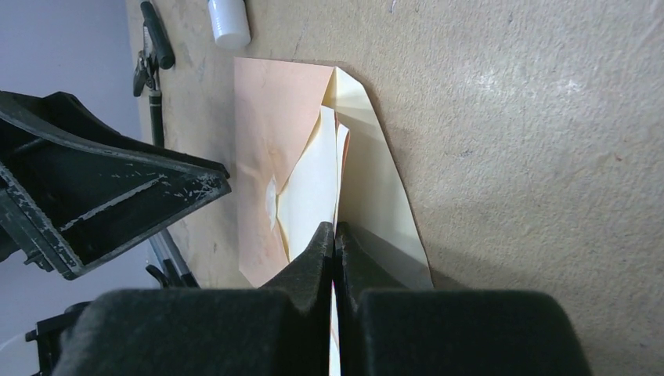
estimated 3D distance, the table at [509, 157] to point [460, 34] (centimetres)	3.8
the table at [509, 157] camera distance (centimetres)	9.1
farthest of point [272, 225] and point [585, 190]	point [272, 225]
